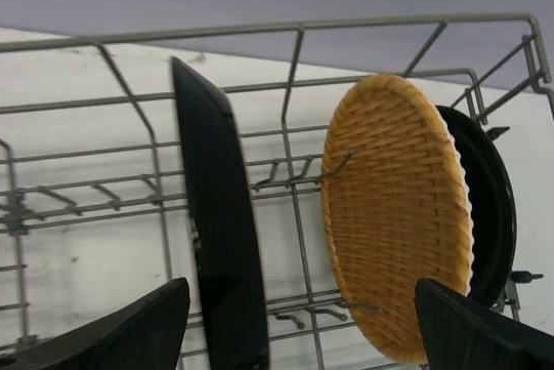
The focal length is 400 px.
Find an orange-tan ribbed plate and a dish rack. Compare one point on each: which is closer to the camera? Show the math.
Orange-tan ribbed plate: pixel (396, 208), depth ≈ 24.9 cm
Dish rack: pixel (5, 212), depth ≈ 32.4 cm
Comparison: 24.9 < 32.4
Answer: orange-tan ribbed plate
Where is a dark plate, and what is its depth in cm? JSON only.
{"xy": [225, 248], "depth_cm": 15.2}
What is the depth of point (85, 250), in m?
0.329
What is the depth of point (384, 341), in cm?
26.2
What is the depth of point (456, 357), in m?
0.109
